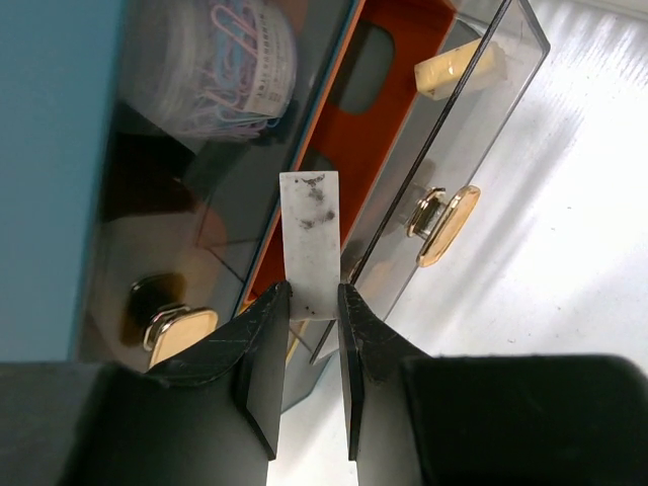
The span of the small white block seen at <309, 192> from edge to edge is 2 centimetres.
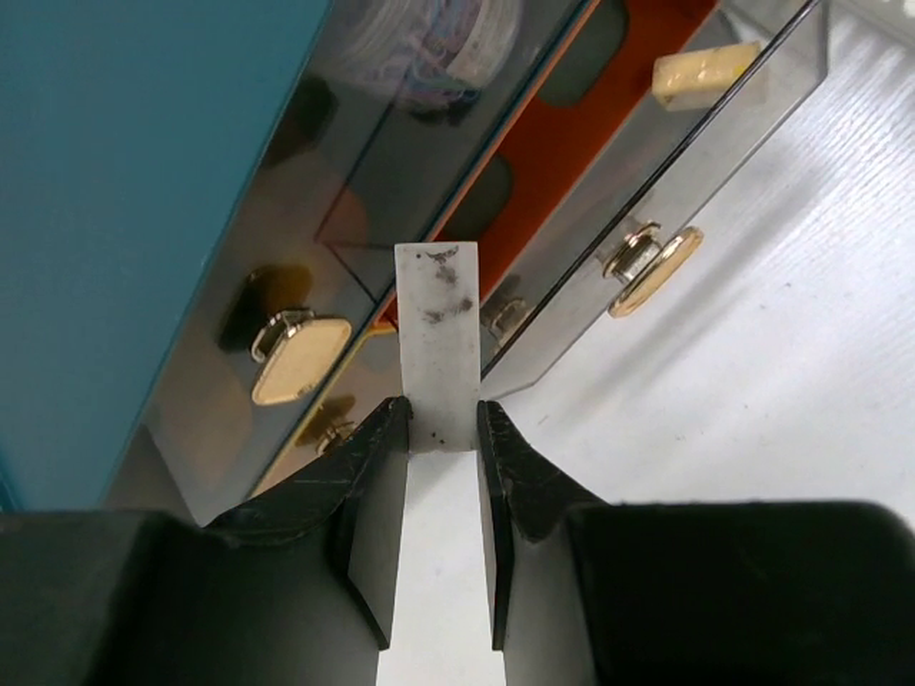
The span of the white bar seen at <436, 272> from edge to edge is 2 centimetres.
